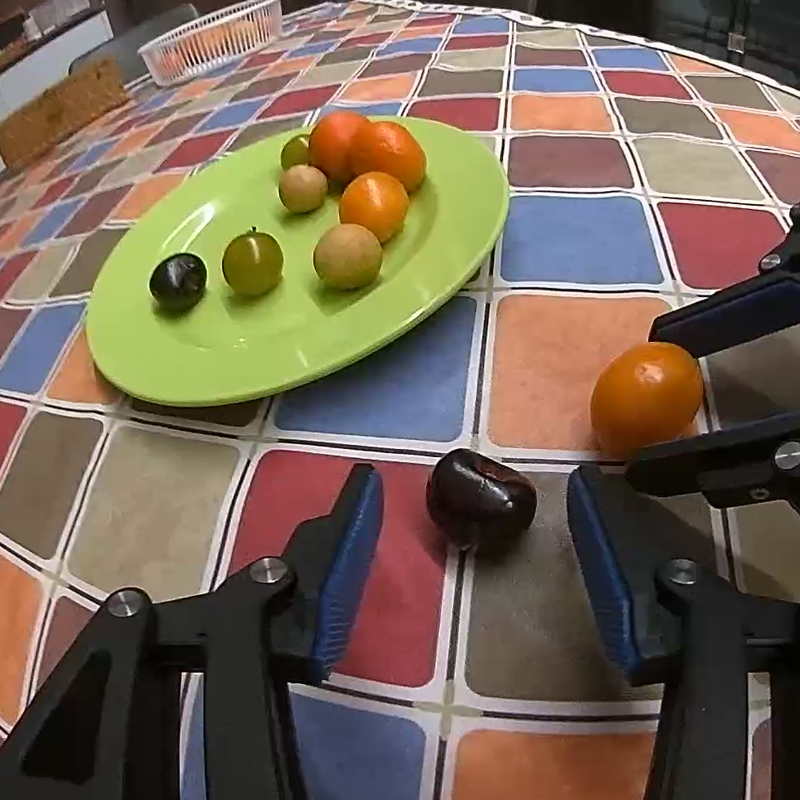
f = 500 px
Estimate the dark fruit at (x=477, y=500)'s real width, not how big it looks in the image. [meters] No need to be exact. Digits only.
0.03

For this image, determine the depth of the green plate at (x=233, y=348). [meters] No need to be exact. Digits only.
0.18

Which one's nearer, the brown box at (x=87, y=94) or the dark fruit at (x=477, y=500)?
dark fruit

